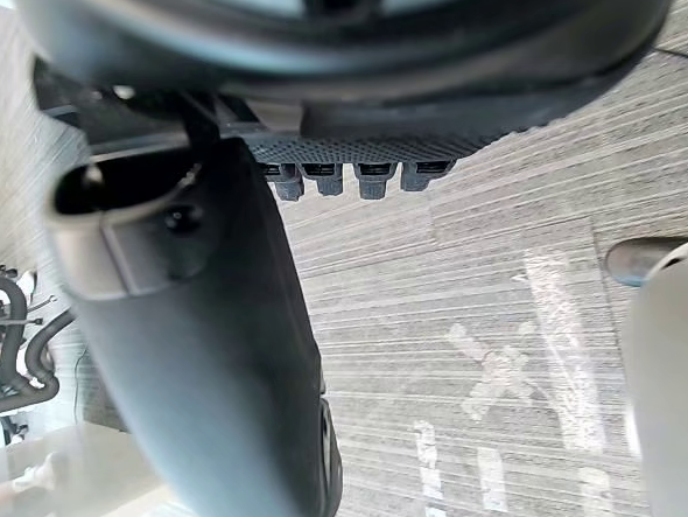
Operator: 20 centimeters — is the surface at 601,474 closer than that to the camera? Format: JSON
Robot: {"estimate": false}
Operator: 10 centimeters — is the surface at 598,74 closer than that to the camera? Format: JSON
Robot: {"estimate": true}
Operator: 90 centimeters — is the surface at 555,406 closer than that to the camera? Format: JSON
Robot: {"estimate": true}
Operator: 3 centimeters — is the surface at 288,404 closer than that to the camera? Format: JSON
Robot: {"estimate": false}
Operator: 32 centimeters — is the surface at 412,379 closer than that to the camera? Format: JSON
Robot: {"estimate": false}
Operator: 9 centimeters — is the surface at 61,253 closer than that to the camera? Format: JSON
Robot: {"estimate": true}
